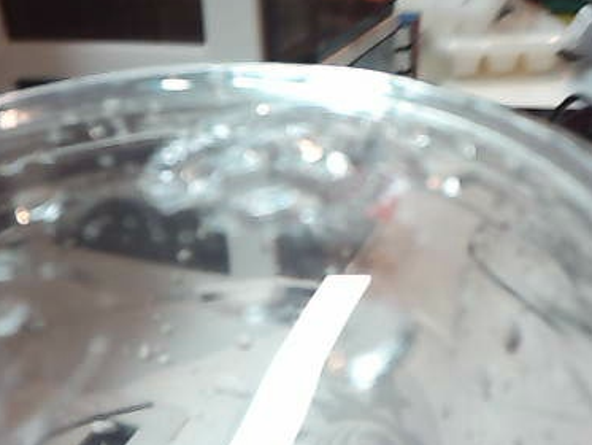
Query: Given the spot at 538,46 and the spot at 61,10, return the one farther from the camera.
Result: The spot at 538,46
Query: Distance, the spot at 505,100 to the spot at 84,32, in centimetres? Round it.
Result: 38 cm
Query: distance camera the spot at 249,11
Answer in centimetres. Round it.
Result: 25 cm
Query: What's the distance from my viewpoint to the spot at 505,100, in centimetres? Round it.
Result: 57 cm
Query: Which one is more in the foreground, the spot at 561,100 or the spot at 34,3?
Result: The spot at 34,3
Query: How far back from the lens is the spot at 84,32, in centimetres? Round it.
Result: 29 cm
